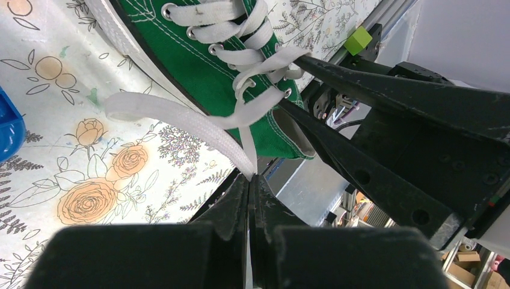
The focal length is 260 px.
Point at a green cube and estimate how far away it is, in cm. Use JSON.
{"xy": [360, 38], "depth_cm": 36.7}
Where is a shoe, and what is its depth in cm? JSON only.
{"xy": [202, 46], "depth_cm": 15.5}
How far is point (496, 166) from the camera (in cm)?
11.6
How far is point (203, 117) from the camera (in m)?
0.12
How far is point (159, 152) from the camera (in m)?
0.22
